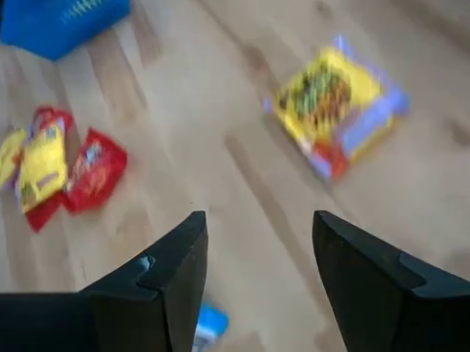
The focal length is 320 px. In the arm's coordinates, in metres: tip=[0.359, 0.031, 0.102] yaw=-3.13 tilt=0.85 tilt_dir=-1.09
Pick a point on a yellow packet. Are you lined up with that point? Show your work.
Yellow packet: pixel (42, 179)
Going straight down, the gripper lands at: (334, 259)
Error right in the picture ≈ -0.251 m
Error up in the picture ≈ 0.081 m
Picture right, in the arm's axes = (cos(yaw), sin(yaw)) = (cos(-3.13), sin(-3.13)) = (-1.000, -0.012)
Picture up, in the arm's axes = (-sin(yaw), cos(yaw)) = (0.012, -1.000)
Move = error right · picture right + error up · picture up = -0.251 · (-1.000, -0.012) + 0.081 · (0.012, -1.000) = (0.252, -0.078) m
New position = tip + move = (0.359, 0.031) + (0.252, -0.078) = (0.611, -0.047) m
Distance to move = √(0.252² + (-0.078)²) = 0.264 m
Lined up (within 0.02 m)? 0.264 ≥ 0.02, so no
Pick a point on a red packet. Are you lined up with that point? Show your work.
Red packet: pixel (99, 167)
Going straight down, the gripper lands at: (334, 259)
Error right in the picture ≈ -0.194 m
Error up in the picture ≈ 0.087 m
Picture right, in the arm's axes = (cos(yaw), sin(yaw)) = (cos(-3.13), sin(-3.13)) = (-1.000, -0.012)
Picture up, in the arm's axes = (-sin(yaw), cos(yaw)) = (0.012, -1.000)
Move = error right · picture right + error up · picture up = -0.194 · (-1.000, -0.012) + 0.087 · (0.012, -1.000) = (0.195, -0.085) m
New position = tip + move = (0.359, 0.031) + (0.195, -0.085) = (0.554, -0.054) m
Distance to move = √(0.195² + (-0.085)²) = 0.213 m
Lined up (within 0.02 m)? 0.213 ≥ 0.02, so no
